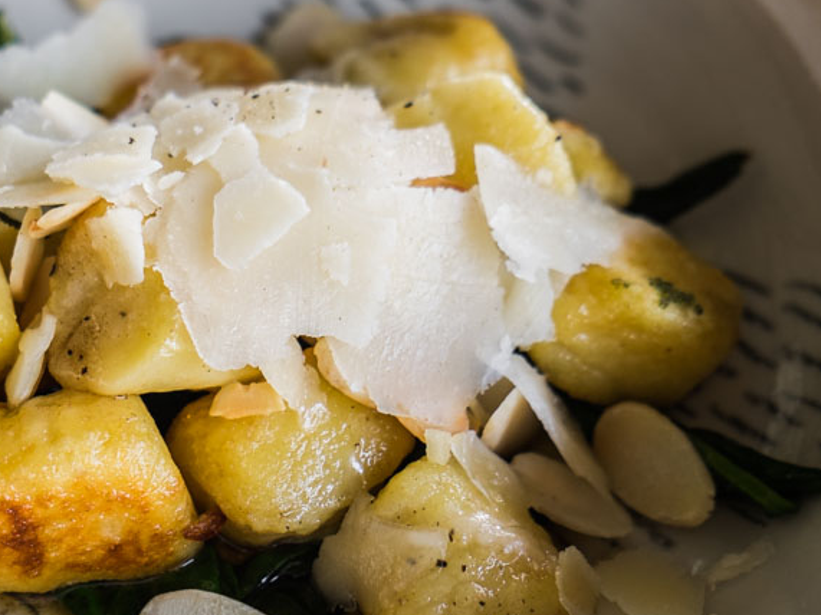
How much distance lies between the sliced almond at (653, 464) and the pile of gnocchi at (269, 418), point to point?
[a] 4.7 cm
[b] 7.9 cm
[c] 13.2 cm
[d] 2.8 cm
a
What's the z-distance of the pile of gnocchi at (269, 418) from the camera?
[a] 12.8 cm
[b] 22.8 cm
b
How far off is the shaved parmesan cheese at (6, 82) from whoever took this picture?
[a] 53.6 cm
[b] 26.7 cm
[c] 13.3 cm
b
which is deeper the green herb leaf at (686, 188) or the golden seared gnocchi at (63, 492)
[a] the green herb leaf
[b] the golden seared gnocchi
a
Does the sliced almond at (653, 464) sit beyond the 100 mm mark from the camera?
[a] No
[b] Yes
b
